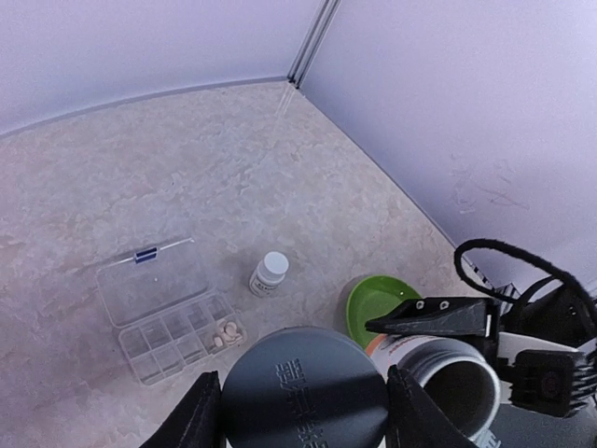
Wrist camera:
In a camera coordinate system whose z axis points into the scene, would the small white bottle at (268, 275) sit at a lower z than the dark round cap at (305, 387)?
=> No.
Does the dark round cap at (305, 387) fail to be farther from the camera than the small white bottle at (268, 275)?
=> Yes.
